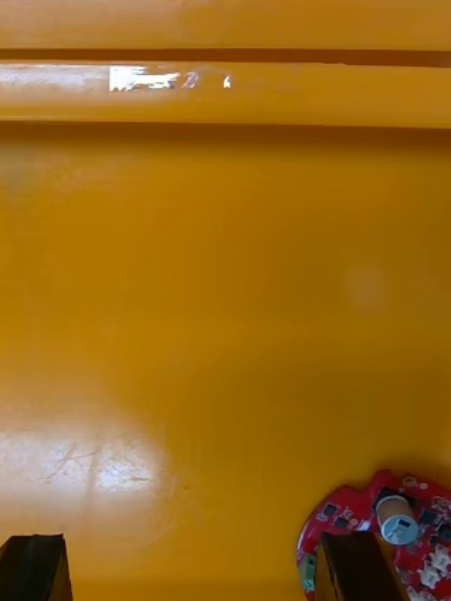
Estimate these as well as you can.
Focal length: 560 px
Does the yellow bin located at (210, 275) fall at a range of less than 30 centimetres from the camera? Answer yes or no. yes
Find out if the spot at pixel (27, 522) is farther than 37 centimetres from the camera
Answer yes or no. no
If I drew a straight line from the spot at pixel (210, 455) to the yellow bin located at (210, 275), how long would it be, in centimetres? approximately 8.8 centimetres
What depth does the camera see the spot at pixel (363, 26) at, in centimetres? approximately 13.8 centimetres
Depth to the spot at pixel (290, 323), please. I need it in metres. approximately 0.237 metres
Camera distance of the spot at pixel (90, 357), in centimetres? approximately 23.7 centimetres
